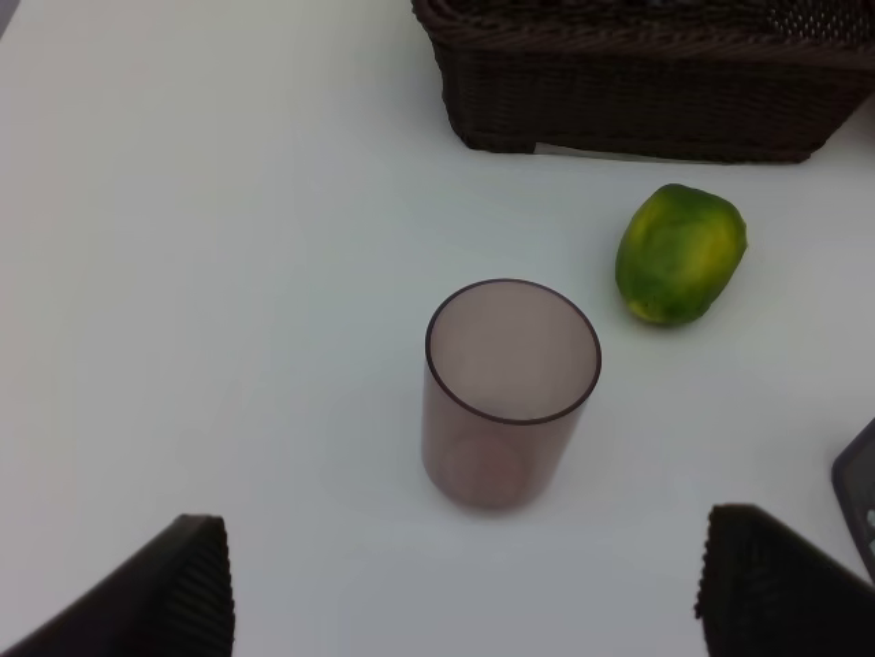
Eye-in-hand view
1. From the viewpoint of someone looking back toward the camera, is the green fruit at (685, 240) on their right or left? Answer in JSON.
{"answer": "left"}
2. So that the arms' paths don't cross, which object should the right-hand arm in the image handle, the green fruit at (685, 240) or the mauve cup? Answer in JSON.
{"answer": "the green fruit"}
